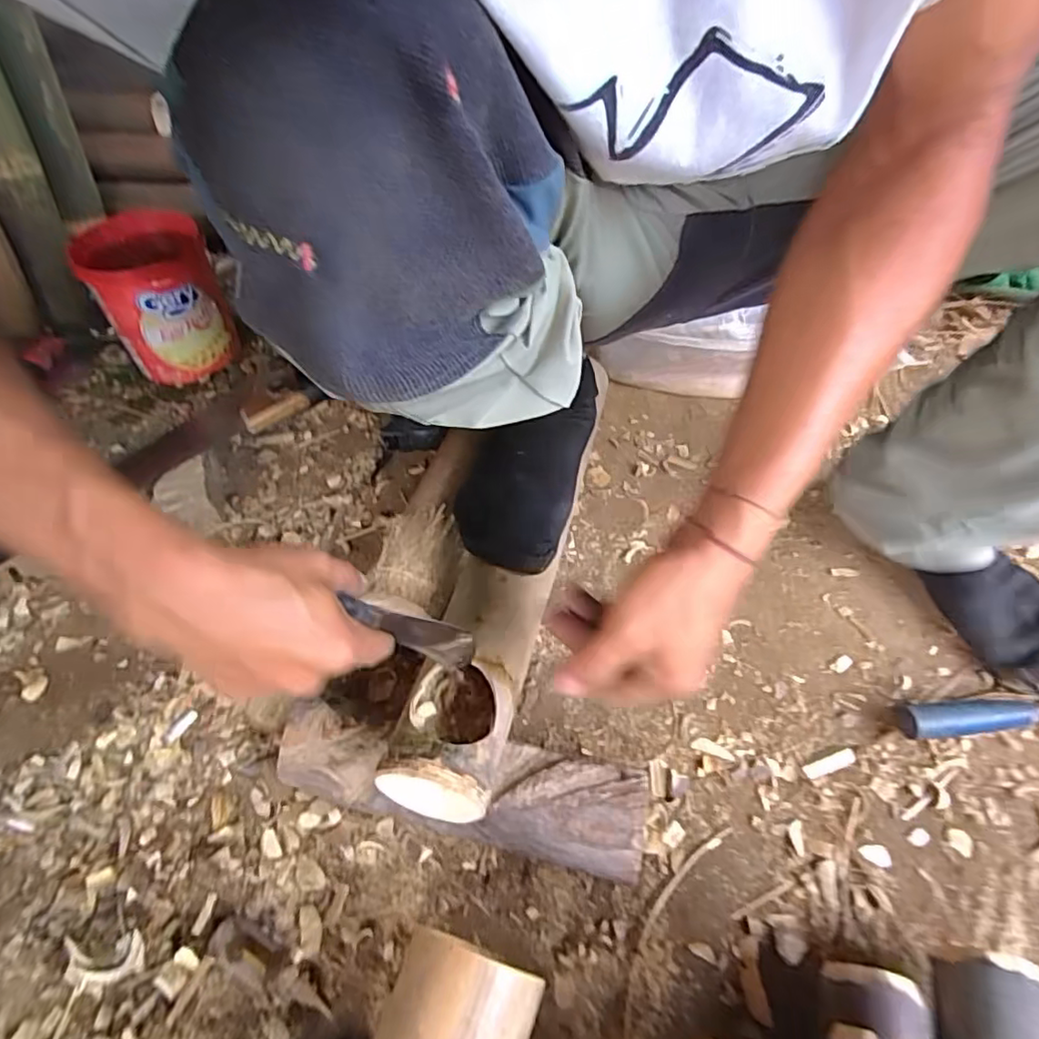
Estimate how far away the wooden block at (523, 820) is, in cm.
45.6
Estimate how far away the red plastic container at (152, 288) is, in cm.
75.4
